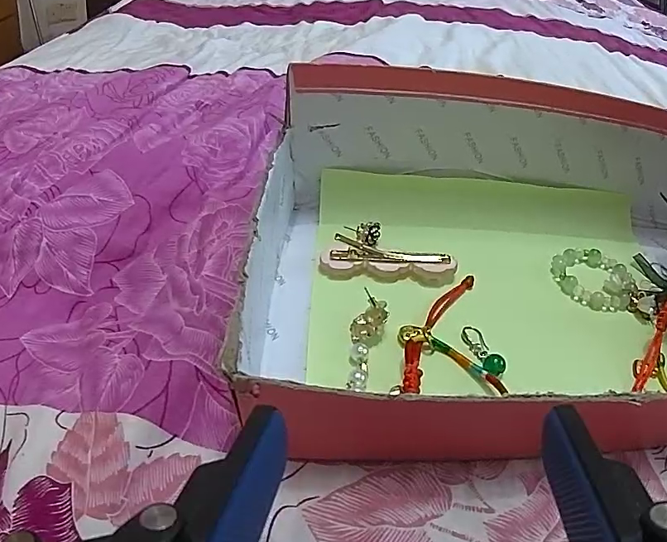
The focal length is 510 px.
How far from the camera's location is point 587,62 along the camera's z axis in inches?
23.60

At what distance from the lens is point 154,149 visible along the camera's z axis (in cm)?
31.8

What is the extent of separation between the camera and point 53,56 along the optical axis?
21.81 inches

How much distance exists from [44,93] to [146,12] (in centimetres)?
40.5

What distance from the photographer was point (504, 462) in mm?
171

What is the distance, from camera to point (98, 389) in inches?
7.25

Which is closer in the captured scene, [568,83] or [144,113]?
[144,113]

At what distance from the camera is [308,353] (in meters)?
0.212

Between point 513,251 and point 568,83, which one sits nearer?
point 513,251

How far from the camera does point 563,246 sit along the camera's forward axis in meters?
0.265

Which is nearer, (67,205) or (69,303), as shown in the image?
(69,303)

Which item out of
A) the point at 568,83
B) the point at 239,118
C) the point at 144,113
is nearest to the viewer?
the point at 239,118

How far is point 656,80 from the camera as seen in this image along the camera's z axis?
600 millimetres

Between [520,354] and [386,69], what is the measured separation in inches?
5.88

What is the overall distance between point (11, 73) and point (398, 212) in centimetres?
51.9

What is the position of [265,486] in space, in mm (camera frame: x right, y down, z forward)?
(-15, 45, 100)

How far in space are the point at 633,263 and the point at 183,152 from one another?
285 millimetres

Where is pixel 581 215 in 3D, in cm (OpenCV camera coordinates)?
(14.7, -3.5, 27.8)

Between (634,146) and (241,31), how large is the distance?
0.581m

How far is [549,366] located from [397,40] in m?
0.457

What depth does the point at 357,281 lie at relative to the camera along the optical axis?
244mm

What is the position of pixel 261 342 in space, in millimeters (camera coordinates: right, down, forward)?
(-30, 29, 207)

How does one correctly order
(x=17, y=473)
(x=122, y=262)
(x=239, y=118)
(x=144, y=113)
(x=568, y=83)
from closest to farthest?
(x=17, y=473) < (x=122, y=262) < (x=239, y=118) < (x=144, y=113) < (x=568, y=83)
